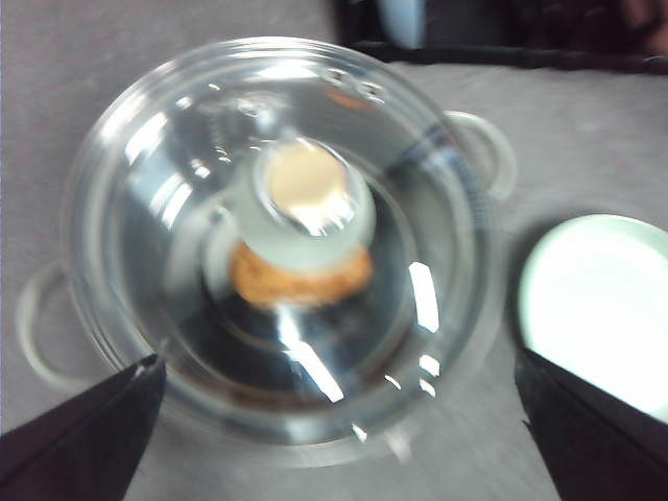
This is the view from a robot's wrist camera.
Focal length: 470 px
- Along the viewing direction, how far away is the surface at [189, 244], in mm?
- 351 mm
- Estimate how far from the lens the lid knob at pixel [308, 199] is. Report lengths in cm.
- 21.8 cm
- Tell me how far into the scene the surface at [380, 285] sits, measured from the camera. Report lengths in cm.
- 37.7 cm
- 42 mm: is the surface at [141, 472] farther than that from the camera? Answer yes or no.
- yes
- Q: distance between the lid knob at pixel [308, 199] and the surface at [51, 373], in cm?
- 16.2 cm
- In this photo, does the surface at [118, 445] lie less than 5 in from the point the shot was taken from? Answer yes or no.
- yes
